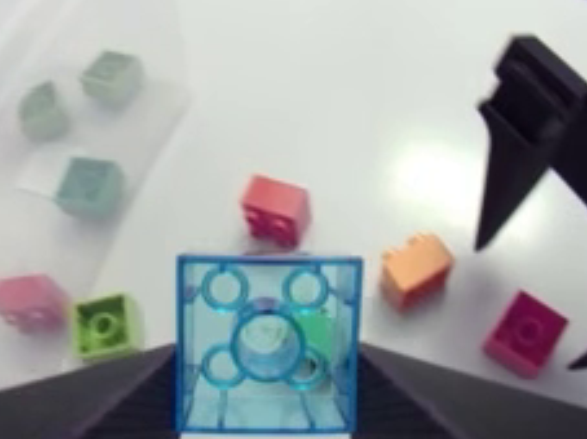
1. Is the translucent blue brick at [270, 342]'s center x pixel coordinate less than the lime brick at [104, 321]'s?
no
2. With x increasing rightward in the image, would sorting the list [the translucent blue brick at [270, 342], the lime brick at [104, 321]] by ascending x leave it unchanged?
no
